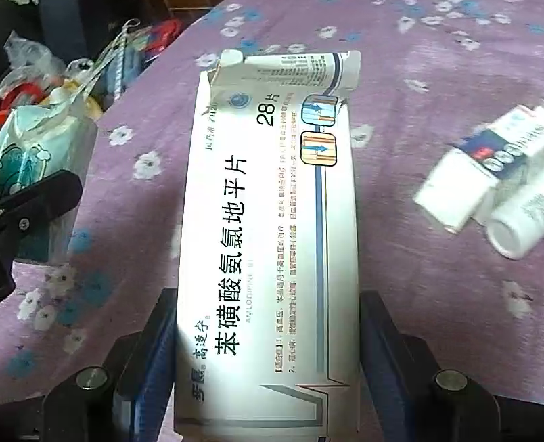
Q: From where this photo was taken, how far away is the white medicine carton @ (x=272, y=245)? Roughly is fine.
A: 115 mm
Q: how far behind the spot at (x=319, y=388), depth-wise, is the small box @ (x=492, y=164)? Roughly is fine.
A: 103 mm
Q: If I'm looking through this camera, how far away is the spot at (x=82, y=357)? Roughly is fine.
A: 234 mm
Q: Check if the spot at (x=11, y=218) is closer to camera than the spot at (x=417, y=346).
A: No
